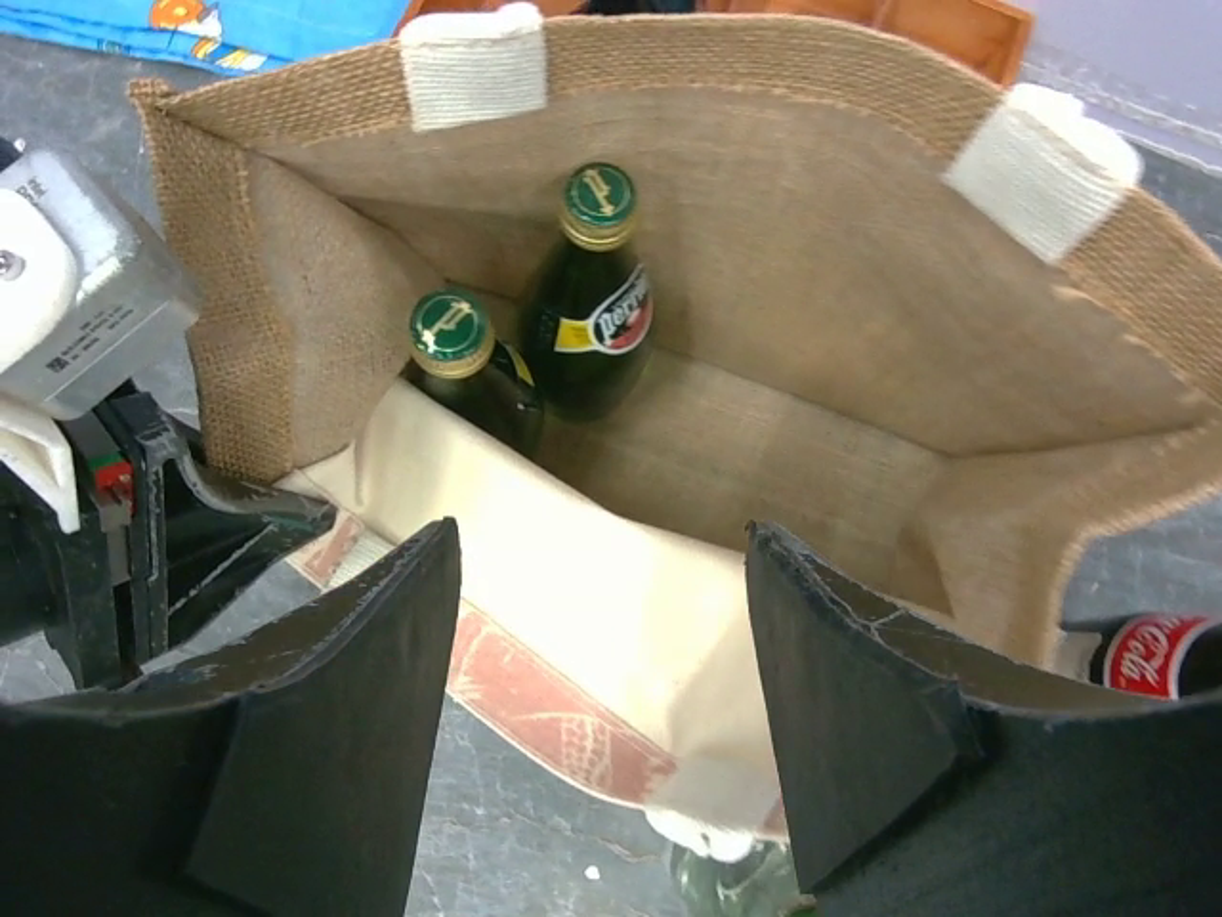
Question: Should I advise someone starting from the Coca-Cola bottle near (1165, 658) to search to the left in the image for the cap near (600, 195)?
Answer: yes

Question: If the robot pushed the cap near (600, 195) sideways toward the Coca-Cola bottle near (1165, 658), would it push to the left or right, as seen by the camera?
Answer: right

